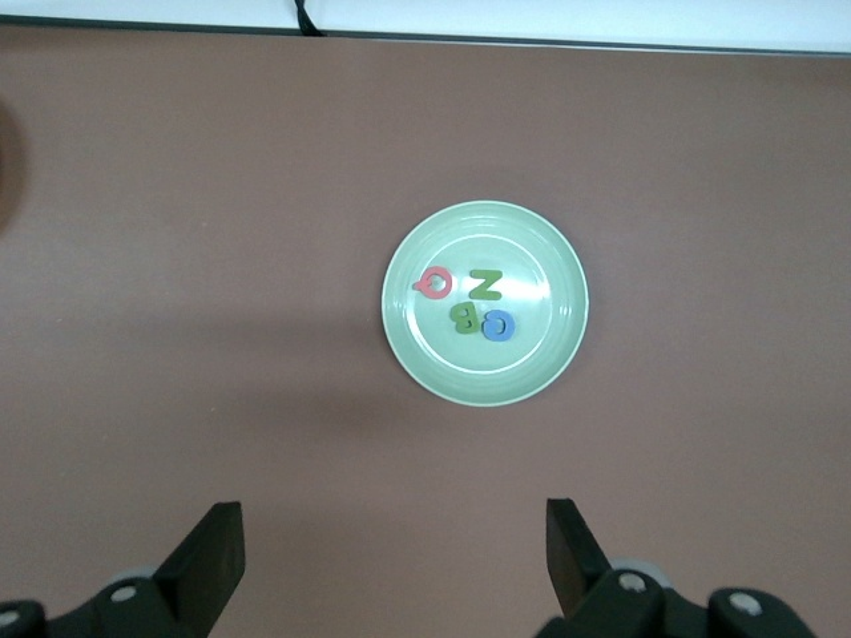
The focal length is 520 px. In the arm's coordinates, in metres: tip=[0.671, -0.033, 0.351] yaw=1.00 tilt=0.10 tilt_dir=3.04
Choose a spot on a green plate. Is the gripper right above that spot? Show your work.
Green plate: pixel (537, 286)
Going straight down, the gripper lands at: (430, 373)
Offset right in the picture ≈ 0.107 m
Offset up in the picture ≈ 0.084 m
Picture right, in the arm's axes = (cos(yaw), sin(yaw)) = (cos(1.00), sin(1.00)) = (0.540, 0.841)
Picture up, in the arm's axes = (-sin(yaw), cos(yaw)) = (-0.841, 0.540)
Move = offset right × picture right + offset up × picture up = 0.107 × (0.540, 0.841) + 0.084 × (-0.841, 0.540) = (-0.013, 0.135) m
New position = tip + move = (0.671, -0.033) + (-0.013, 0.135) = (0.658, 0.102) m
Distance to move = √((-0.013)² + 0.135²) = 0.136 m
Lined up (within 0.02 m)? 0.136 ≥ 0.02, so no
